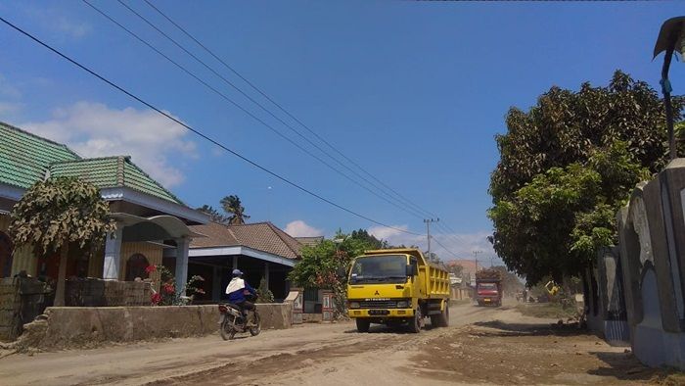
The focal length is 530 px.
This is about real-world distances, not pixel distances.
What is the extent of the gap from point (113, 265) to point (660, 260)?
15184mm

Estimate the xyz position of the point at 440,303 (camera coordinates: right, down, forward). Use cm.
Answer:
(399, 446, 2147)

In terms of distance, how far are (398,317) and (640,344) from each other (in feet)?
26.3

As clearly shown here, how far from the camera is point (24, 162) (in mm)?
17875

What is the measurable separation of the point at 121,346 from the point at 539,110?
15.8 m

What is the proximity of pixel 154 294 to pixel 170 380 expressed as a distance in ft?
29.1

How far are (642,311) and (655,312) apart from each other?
1135 millimetres

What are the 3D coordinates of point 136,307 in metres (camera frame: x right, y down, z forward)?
(-5.14, 2.85, 13.23)

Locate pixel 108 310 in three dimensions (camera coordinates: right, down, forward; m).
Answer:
(-5.46, 2.72, 12.34)

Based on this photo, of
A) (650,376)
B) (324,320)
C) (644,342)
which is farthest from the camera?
(324,320)

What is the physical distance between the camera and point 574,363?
10.2m

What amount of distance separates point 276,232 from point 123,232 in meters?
20.2

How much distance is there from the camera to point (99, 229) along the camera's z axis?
12664 millimetres

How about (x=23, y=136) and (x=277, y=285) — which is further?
(x=277, y=285)

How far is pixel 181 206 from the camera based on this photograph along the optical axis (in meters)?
19.8

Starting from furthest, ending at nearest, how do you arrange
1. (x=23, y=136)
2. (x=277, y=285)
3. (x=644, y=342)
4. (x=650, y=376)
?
(x=277, y=285) → (x=23, y=136) → (x=644, y=342) → (x=650, y=376)

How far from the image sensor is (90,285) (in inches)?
541

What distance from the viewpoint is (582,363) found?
33.4 ft

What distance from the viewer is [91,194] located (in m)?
12.9

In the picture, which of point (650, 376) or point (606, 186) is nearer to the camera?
point (650, 376)

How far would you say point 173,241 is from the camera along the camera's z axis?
23.6 m

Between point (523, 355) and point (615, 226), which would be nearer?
point (523, 355)

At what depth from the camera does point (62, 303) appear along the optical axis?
41.7ft
